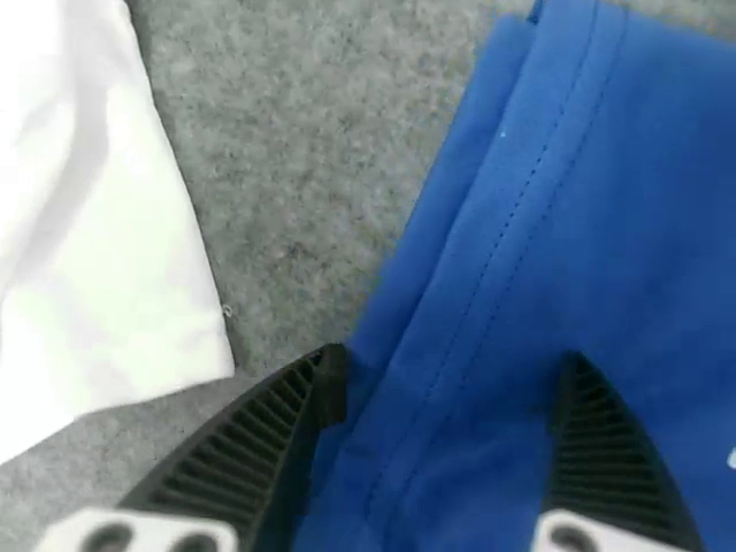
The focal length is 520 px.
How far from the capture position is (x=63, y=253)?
12.7 cm

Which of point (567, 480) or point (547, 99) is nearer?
point (567, 480)

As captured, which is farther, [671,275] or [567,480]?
[671,275]

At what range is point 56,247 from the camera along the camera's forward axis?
0.126 meters

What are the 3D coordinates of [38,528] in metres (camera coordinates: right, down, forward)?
(-0.091, 0.067, 0.138)

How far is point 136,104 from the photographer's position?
0.126 metres

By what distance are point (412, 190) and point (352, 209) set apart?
14 mm

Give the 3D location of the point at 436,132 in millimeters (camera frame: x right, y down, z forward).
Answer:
(13, -32, 117)

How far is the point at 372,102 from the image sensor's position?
11.6cm

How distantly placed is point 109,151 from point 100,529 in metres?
0.088

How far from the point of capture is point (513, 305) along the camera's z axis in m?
0.118

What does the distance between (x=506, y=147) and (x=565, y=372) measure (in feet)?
0.172

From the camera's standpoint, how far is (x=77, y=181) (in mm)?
125

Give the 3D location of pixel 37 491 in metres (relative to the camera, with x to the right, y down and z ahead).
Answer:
(-0.090, 0.057, 0.137)

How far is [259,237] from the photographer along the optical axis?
12.3 cm

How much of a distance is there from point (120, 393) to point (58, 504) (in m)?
0.038

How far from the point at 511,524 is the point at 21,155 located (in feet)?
0.473

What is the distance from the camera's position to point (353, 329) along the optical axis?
0.123m

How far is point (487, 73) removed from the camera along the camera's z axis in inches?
4.68

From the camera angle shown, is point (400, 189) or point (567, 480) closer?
point (567, 480)
